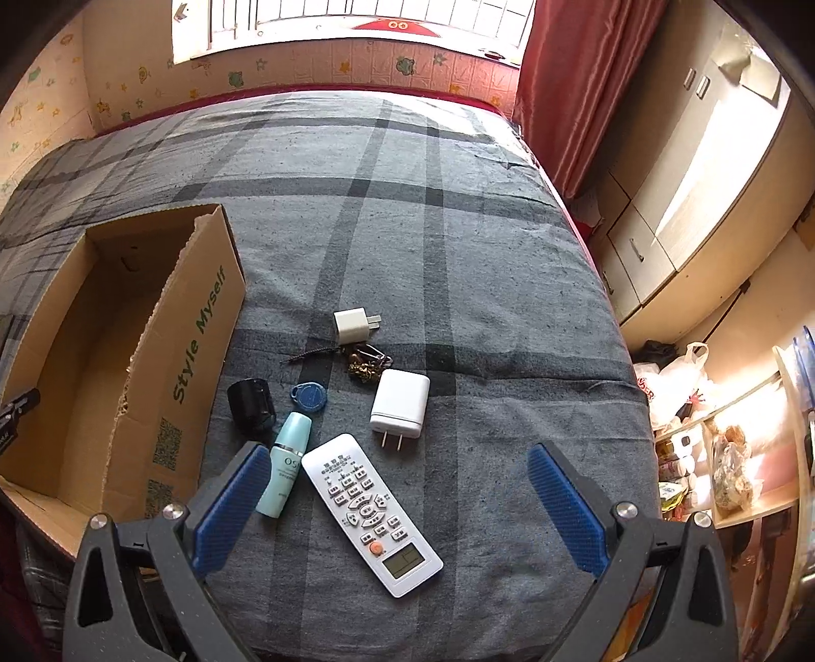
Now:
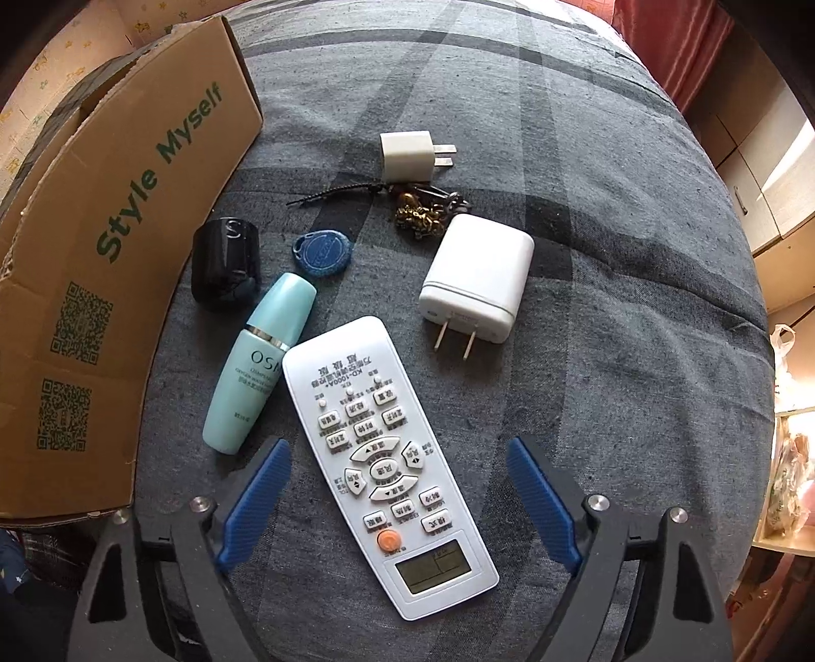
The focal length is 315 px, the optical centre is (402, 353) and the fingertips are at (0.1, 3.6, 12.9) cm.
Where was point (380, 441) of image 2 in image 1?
[362, 496]
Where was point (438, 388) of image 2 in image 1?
[386, 466]
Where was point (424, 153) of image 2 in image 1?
[362, 327]
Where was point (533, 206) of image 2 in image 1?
[430, 351]
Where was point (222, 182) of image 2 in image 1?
[228, 338]
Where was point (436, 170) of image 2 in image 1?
[369, 332]
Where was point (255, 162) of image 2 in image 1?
[247, 324]
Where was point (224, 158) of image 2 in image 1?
[228, 322]
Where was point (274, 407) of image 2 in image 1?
[297, 487]
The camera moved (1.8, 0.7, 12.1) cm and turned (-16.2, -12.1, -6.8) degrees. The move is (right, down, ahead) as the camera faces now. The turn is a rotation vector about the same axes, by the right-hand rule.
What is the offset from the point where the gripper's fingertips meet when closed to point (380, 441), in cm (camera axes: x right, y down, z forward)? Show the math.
In image 1: (362, 496)
Lens distortion: too large to triangulate
Depth by eye ~ 11.7 cm
Right of the camera = (x - centre x) * depth / focal length = (380 - 402) * 11.7 / 315 = -0.8 cm
Down from the camera = (y - centre y) * depth / focal length = (441 - 353) * 11.7 / 315 = 3.3 cm
Offset = (right, down, depth) - fingertips = (-0.8, 3.3, 11.7) - (0.1, 3.6, 12.9) = (-0.9, -0.3, -1.2) cm
If I closed now, would that point be between the fingertips? yes
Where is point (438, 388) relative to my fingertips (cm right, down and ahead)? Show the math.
In image 1: (386, 466)
Lens distortion: too large to triangulate
Depth by eye ~ 13.4 cm
Right of the camera = (x - centre x) * depth / focal length = (438 - 402) * 13.4 / 315 = 1.5 cm
Down from the camera = (y - centre y) * depth / focal length = (388 - 353) * 13.4 / 315 = 1.5 cm
Offset = (right, down, depth) - fingertips = (1.5, 1.5, 13.4) - (0.1, 3.6, 12.9) = (1.4, -2.1, 0.5) cm
If I closed now, would that point be between the fingertips? no
